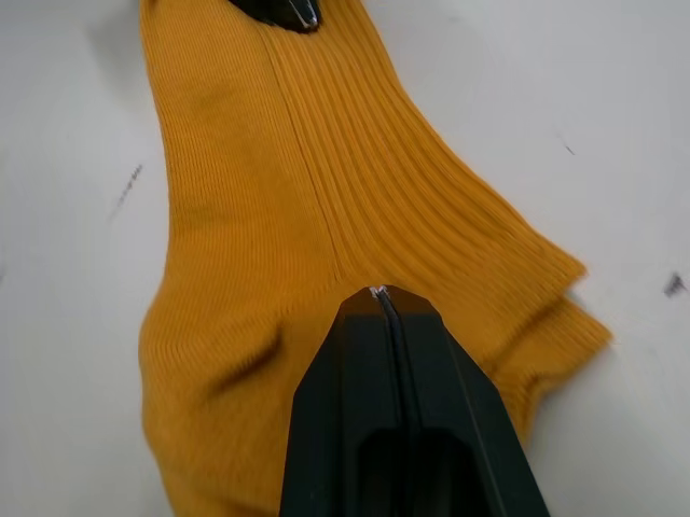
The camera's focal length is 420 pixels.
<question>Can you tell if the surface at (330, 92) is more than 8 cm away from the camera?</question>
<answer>yes</answer>
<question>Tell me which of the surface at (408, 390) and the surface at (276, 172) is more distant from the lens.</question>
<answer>the surface at (276, 172)</answer>
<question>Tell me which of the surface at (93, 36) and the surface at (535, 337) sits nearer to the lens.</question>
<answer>the surface at (535, 337)</answer>
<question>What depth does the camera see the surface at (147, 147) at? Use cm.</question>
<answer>13.2 cm</answer>
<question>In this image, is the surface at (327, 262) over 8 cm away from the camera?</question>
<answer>yes</answer>
